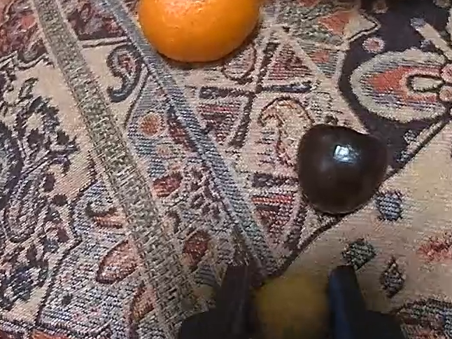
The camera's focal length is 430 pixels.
Looking from the dark round fruit at (341, 167) in the image, is the small yellow fruit at (290, 308) up or down?
Answer: Down.
Toward which side of the image, left or right, must the dark round fruit at (341, 167) move to be horizontally centred?
Answer: Left.
Does the width of the dark round fruit at (341, 167) fall short of 0.4 inches?
Answer: No.
